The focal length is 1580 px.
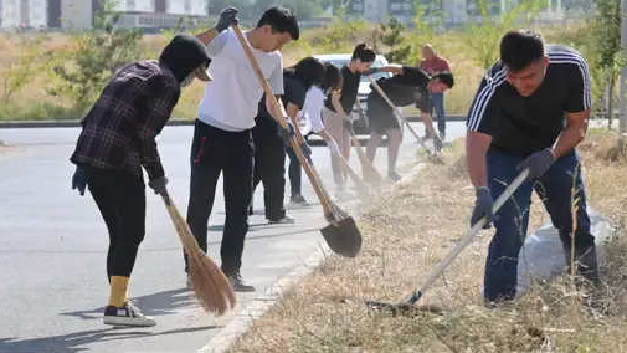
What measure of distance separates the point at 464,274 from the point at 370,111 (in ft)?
29.6

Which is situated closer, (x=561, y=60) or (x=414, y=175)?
(x=561, y=60)

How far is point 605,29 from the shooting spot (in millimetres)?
25962

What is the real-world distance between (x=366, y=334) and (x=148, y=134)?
2413 millimetres

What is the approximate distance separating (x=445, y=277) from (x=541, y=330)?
8.92ft

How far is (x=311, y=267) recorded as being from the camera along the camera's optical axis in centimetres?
1007

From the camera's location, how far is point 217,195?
16.9 meters

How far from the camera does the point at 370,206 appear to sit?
44.6 feet

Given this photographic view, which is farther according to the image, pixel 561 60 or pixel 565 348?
pixel 561 60

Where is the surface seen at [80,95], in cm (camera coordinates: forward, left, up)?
(4056, 597, 208)

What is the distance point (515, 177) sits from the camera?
7.42m

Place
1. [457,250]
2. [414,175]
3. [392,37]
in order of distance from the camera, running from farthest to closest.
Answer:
[392,37] → [414,175] → [457,250]

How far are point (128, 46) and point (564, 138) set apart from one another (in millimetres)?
34557

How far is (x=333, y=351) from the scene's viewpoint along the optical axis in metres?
5.74

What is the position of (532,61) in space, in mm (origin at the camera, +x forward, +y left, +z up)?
(6830, -945, 497)

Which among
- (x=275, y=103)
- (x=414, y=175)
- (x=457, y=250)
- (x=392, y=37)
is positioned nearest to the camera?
(x=457, y=250)

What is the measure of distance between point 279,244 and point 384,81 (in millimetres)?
7169

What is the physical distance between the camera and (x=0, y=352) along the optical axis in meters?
7.61

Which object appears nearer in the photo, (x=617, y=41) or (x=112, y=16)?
(x=617, y=41)

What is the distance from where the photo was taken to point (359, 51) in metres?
16.5

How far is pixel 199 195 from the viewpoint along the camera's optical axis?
9518 mm

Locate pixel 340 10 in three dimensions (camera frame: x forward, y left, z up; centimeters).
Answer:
(4544, -79, 476)

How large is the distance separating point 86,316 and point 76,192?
8448 mm
